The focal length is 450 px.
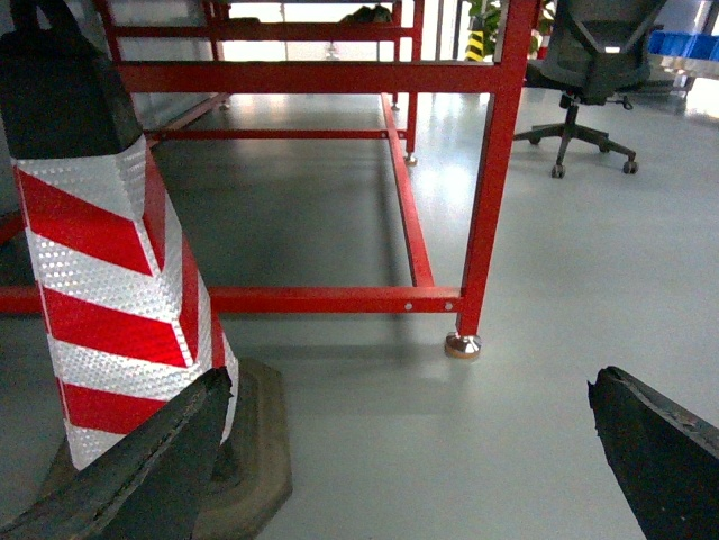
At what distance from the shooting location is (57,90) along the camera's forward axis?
0.426 metres

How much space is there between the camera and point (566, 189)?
5.867 feet

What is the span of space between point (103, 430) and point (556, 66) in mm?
1954

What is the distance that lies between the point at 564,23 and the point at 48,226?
1927 millimetres

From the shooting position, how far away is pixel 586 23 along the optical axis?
5.614 feet

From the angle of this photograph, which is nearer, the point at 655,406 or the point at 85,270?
the point at 655,406

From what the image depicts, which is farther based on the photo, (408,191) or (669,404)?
(408,191)

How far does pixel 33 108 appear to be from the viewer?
427 mm

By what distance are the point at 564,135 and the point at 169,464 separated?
2.235 meters

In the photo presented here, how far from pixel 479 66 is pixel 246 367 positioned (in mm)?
657

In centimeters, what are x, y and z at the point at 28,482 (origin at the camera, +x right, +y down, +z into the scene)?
(-52.1, 31.1, 68.8)

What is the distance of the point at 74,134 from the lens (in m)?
0.441

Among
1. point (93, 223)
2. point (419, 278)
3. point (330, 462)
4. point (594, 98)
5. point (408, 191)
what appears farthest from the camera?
point (594, 98)

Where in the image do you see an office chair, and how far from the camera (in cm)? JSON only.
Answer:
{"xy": [578, 68], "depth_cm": 180.9}

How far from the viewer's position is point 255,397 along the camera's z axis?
803mm

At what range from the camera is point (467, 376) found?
901mm

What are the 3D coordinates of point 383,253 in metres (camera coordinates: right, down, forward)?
(0.046, -0.075, 1.322)

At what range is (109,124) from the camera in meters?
0.451
